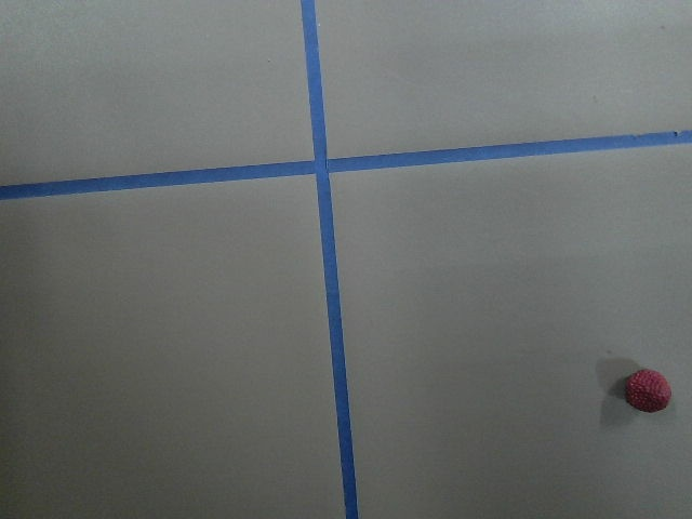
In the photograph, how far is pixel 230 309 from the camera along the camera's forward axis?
1.224 ft

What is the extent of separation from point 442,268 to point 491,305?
46mm

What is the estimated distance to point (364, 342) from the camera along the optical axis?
1.236ft

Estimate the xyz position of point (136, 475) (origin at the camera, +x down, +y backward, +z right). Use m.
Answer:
(0.161, -0.380, -0.159)

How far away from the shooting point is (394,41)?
0.36m

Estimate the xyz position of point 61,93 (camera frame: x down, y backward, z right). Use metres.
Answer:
(-0.121, -0.360, -0.205)

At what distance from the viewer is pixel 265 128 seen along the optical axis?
0.36 metres

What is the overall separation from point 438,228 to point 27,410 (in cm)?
33.6

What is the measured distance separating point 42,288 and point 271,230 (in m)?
0.17

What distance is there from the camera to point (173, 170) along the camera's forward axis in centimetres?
36.5

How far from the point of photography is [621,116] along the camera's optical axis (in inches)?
14.50

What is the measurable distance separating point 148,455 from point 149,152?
0.23 m

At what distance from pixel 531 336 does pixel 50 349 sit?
1.179 ft

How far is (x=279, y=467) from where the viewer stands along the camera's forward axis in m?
0.38

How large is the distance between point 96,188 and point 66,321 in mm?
101

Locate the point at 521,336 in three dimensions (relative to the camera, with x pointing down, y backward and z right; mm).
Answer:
(56, -379, 132)

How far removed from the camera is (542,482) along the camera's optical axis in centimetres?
38.7

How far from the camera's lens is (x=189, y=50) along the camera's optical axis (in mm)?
360
